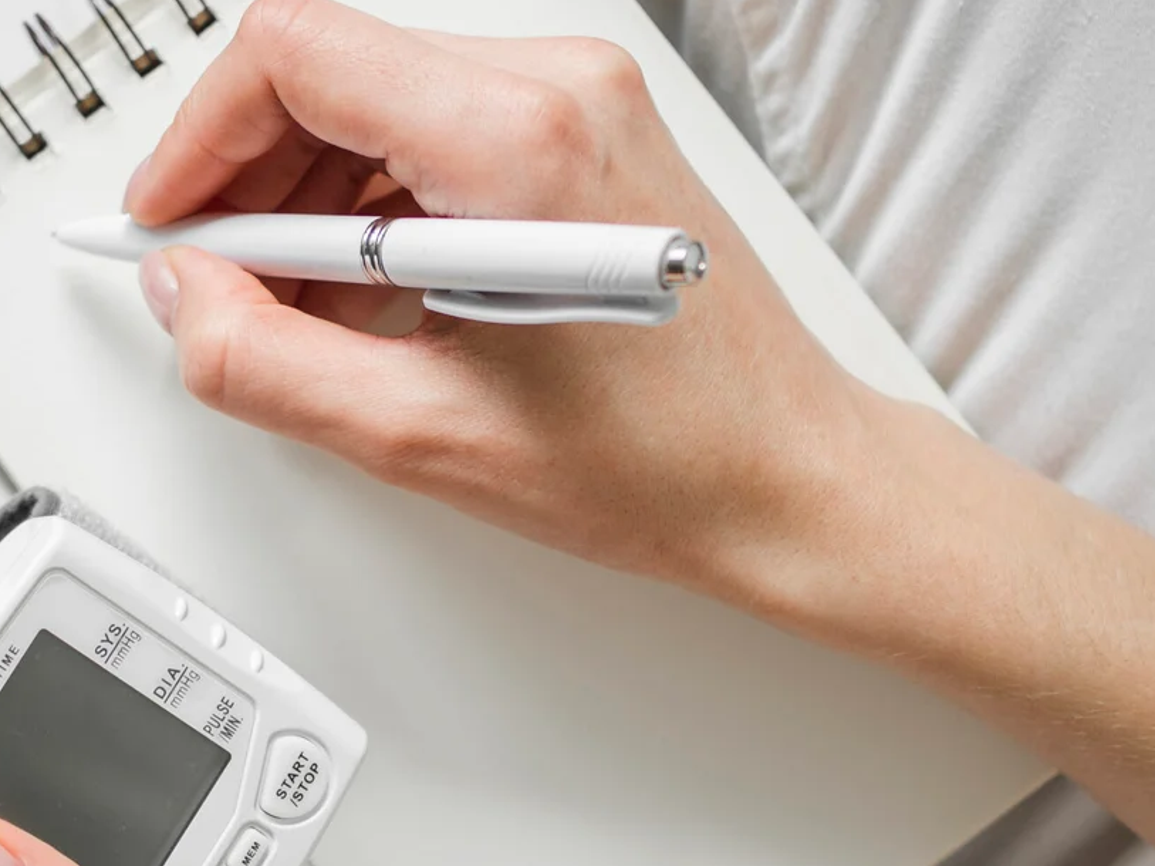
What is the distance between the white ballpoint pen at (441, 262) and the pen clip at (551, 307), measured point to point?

2.0 centimetres

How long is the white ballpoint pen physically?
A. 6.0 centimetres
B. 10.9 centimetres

B. 10.9 centimetres

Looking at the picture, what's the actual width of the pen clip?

0.5 centimetres

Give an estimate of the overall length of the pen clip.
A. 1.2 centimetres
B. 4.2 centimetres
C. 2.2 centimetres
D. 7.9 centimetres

B. 4.2 centimetres

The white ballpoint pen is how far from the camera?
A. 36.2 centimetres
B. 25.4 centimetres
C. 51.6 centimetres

A. 36.2 centimetres

